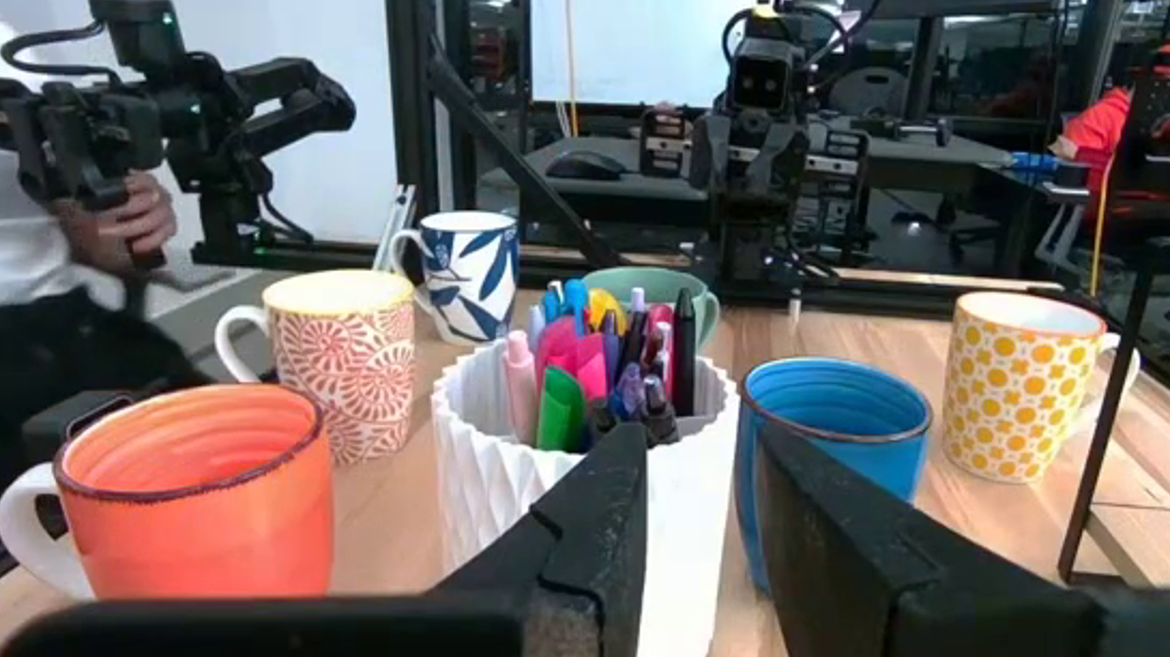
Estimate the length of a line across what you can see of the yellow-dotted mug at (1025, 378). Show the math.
Real size ≈ 11.8 cm
Edge pixels: (1003, 480), (1043, 299)
Size in pixels = sqrt((1043 - 1003)^2 + (480 - 299)^2) = 185 px
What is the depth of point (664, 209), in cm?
102.5
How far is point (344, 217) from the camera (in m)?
0.921
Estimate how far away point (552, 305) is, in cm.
28.7
